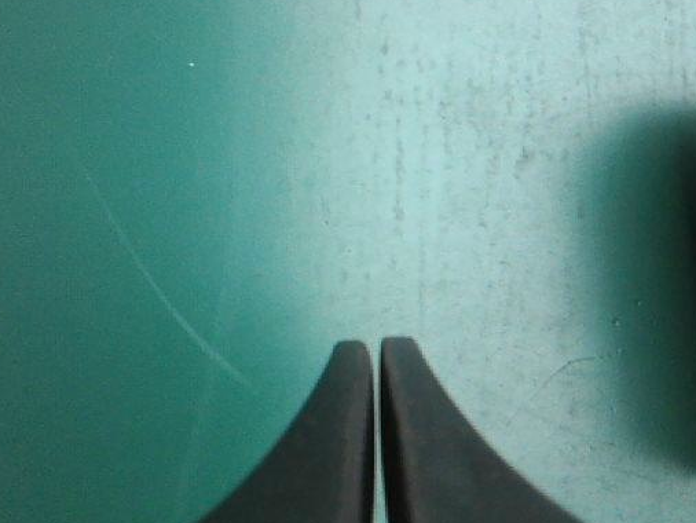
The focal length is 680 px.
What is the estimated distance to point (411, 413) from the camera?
0.09 m

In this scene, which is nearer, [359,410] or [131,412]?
[359,410]

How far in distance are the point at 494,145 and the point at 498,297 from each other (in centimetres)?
6.5

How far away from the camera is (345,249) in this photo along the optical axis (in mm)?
274

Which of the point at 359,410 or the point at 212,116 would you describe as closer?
the point at 359,410

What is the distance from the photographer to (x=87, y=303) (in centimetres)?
26.2

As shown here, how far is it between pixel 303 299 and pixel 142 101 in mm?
102

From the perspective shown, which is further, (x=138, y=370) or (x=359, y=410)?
(x=138, y=370)

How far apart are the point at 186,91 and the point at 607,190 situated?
18.2cm

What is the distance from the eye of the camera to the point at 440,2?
289 millimetres

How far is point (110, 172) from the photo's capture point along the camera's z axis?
0.27 metres

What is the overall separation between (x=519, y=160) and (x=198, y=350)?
0.15 metres

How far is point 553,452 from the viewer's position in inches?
10.88

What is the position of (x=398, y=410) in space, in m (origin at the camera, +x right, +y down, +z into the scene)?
(0.007, 0.020, 0.093)

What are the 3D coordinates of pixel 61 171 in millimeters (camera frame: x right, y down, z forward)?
(-111, -35, 266)

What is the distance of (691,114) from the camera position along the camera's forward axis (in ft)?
0.98

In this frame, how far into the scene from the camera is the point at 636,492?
0.28 metres

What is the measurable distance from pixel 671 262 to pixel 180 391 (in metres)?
0.21

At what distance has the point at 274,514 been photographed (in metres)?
0.07

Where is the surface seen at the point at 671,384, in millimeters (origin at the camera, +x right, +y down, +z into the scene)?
(134, 51, 284)

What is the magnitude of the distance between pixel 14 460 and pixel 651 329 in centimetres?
25.1
